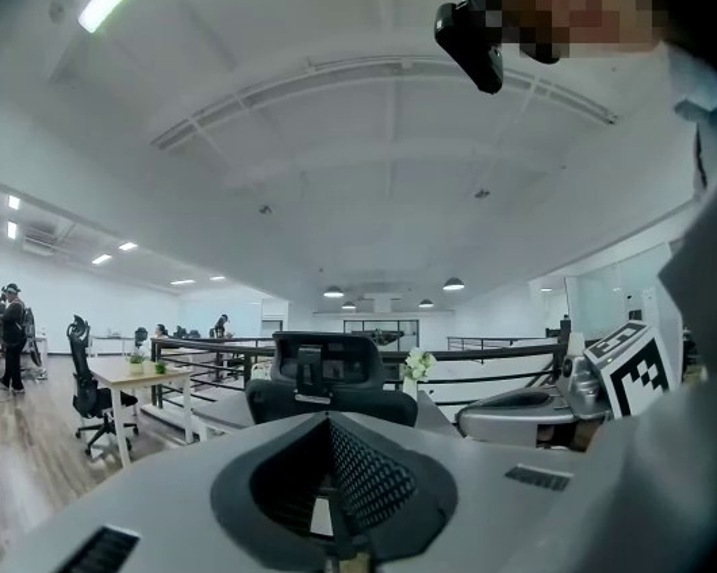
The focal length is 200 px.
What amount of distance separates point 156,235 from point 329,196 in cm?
253.3

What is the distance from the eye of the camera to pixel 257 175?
8.555 ft

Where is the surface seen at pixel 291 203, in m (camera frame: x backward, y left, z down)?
(-3.230, 1.096, -1.433)

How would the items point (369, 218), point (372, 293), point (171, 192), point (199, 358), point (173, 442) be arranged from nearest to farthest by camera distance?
point (173, 442), point (171, 192), point (199, 358), point (369, 218), point (372, 293)

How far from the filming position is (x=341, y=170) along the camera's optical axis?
2751mm

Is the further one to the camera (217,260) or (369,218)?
(369,218)

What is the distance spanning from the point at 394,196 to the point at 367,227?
0.862 meters

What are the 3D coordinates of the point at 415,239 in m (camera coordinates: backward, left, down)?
(-4.179, -1.186, -0.966)

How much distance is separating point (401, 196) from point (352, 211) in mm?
857

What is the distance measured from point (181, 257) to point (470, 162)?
4091 millimetres

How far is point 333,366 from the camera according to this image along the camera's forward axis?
1.663 feet

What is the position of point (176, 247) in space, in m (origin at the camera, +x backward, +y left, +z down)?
(-2.000, 2.296, -0.565)

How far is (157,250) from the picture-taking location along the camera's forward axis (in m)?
1.733

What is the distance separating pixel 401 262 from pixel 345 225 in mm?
1833

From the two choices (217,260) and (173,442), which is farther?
(217,260)

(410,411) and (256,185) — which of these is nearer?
(410,411)

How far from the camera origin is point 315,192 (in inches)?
121.48

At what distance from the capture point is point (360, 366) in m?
0.519

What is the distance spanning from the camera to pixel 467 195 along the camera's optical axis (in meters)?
3.042

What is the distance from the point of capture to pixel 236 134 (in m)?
1.944

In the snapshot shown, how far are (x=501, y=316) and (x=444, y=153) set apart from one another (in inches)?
161.32

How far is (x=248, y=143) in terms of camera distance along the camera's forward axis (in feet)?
6.960

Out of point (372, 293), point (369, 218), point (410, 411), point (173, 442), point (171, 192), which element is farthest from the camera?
point (372, 293)
